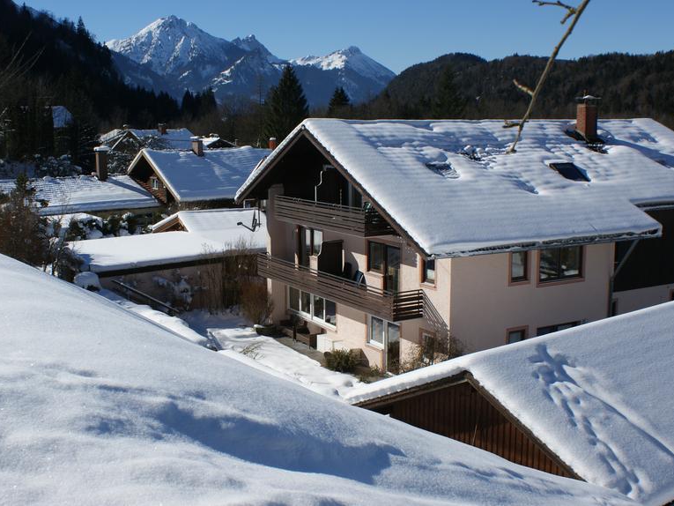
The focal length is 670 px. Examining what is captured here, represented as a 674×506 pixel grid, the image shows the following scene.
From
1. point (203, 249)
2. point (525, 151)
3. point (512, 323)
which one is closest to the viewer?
point (512, 323)

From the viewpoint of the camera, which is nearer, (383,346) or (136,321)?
(136,321)

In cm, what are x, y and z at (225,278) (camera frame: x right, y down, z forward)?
(-421, 95, 2512)

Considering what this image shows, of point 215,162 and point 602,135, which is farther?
point 215,162

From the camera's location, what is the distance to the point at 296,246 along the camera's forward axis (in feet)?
75.2

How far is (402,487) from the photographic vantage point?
3.86m

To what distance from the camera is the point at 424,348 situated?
16.9 metres

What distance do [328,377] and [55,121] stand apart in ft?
187

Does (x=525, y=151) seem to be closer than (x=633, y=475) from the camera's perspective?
No

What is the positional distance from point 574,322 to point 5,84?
1485 centimetres

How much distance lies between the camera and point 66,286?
677 centimetres

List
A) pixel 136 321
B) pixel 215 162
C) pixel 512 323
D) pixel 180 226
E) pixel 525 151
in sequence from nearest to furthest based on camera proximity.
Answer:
pixel 136 321 → pixel 512 323 → pixel 525 151 → pixel 180 226 → pixel 215 162

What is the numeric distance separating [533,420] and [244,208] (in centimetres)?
2674

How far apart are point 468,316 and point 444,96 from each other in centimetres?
5895

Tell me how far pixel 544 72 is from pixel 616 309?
18581mm

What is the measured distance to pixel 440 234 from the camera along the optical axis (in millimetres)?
15764

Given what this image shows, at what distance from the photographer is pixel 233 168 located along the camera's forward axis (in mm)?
43680

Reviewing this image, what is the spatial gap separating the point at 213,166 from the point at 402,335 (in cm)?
2768

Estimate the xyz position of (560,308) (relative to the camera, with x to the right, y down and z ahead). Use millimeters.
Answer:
(5885, 1476, 18197)

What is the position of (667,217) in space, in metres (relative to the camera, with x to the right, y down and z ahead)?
(9.89, -1.07, 20.91)

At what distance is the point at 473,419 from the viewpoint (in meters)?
8.76

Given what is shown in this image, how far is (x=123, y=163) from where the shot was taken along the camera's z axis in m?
61.2

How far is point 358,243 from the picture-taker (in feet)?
67.1
